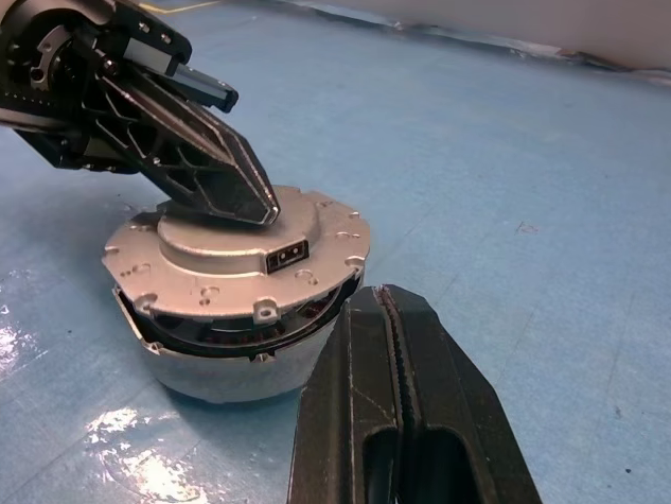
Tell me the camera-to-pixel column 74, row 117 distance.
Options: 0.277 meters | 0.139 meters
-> 0.139 meters
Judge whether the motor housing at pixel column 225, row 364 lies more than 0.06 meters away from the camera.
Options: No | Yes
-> Yes
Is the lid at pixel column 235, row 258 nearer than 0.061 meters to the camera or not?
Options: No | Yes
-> No
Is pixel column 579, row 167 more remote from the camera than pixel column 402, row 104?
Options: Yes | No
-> No
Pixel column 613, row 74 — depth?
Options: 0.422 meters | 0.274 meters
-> 0.422 meters
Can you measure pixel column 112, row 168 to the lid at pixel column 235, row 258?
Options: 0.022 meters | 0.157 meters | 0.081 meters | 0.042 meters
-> 0.081 meters
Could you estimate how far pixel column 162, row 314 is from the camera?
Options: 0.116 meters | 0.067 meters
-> 0.116 meters
